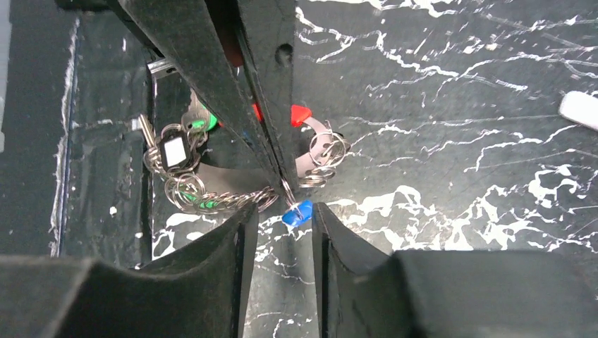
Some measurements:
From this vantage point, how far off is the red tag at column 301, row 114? 22.7 cm.
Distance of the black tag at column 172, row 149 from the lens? About 22.9 cm from the camera.
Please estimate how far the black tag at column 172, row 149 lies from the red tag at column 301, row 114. I'd say 10.0 cm.
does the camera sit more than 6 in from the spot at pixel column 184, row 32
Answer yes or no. No.
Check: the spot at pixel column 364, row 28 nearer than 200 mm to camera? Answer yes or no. No.
